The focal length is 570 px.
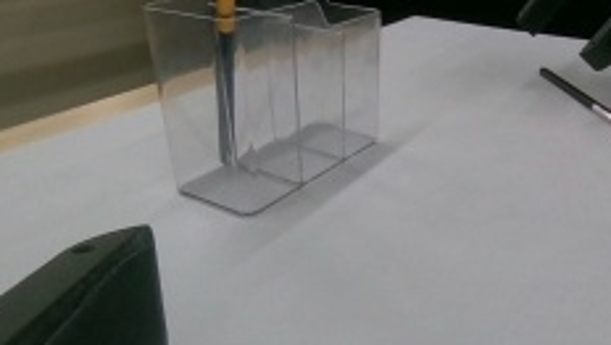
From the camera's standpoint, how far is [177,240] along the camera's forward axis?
0.942 ft

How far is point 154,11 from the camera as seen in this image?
0.28 meters

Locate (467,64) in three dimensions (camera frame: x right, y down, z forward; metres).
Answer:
(0.155, -0.103, 0.537)

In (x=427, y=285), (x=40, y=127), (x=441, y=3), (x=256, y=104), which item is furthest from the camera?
(x=441, y=3)

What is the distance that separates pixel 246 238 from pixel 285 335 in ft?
0.24

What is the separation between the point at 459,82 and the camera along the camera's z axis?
492 mm

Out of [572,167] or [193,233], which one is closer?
[193,233]

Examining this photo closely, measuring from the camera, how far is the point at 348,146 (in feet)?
1.18

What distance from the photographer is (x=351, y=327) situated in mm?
223

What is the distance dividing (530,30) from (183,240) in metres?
0.35

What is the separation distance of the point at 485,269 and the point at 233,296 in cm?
11.3

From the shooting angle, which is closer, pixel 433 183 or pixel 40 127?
pixel 433 183

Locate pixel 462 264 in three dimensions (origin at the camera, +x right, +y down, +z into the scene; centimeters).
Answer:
(7.3, 4.3, 25.6)

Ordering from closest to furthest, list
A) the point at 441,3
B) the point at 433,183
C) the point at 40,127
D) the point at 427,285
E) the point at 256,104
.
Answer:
the point at 427,285 → the point at 256,104 → the point at 433,183 → the point at 40,127 → the point at 441,3

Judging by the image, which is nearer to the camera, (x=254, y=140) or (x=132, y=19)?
(x=254, y=140)

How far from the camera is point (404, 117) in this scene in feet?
1.40

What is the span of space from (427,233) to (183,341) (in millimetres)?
128

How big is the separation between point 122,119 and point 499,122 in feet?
0.90

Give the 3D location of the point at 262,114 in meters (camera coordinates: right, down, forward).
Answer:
(-0.020, -0.028, 0.288)

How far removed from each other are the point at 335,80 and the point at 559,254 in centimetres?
15.5

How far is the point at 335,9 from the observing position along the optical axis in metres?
0.37

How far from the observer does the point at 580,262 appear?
9.96 inches

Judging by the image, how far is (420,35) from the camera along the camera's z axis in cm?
64.2
